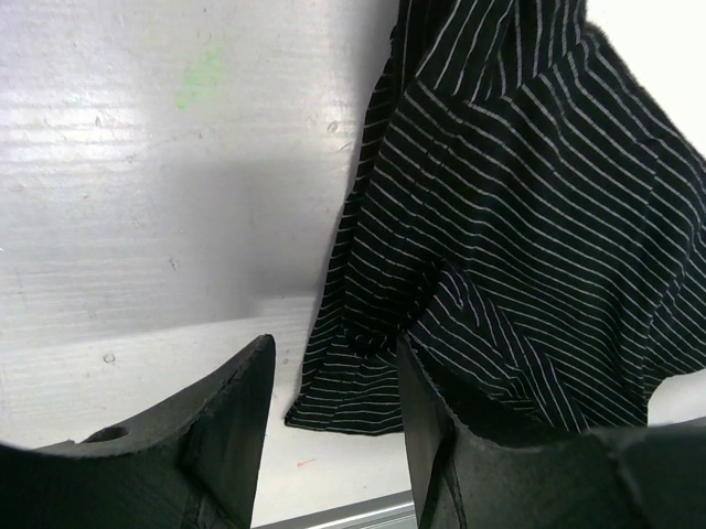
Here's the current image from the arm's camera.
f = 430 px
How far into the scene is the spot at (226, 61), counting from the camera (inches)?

4.4 inches

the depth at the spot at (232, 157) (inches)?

5.0 inches

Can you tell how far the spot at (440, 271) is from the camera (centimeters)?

16.7 centimeters

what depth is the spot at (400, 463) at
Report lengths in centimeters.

24.7 centimeters

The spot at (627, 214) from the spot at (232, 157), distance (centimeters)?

15.8 centimeters

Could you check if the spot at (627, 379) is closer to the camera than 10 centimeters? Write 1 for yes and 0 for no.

0

